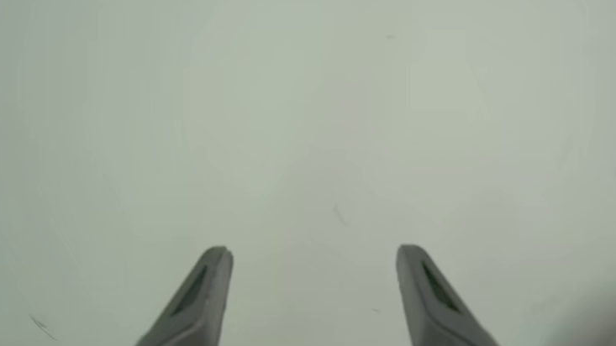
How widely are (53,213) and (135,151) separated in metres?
0.16

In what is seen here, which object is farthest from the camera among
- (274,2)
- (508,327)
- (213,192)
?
(508,327)

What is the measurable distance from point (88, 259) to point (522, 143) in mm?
662

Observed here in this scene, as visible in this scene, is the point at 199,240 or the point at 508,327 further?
the point at 508,327

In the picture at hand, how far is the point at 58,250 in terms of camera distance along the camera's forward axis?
59.6 centimetres

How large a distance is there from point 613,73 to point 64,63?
0.72m

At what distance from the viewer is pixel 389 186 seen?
1.963 ft

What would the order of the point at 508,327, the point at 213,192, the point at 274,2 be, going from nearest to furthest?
the point at 274,2
the point at 213,192
the point at 508,327

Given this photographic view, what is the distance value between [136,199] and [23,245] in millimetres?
194

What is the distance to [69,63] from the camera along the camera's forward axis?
52.5 centimetres

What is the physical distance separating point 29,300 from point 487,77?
758 mm

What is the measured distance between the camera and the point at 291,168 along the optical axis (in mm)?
581

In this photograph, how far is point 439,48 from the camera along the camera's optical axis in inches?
21.51

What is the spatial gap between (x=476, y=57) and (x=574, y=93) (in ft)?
0.51

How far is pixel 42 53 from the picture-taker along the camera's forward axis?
0.52 m

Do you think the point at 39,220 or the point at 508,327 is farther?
the point at 508,327

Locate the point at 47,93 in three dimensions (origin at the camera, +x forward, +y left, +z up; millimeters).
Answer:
(533, 335, 102)

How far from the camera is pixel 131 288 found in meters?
0.62

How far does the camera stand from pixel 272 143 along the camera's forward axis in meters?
0.57

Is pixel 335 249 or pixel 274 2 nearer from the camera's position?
pixel 274 2

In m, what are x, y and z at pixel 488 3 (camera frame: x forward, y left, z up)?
(0.534, -0.225, 0.209)

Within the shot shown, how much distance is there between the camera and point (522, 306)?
2.236 feet

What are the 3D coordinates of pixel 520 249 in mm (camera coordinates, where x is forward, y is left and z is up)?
(646, -342, -123)
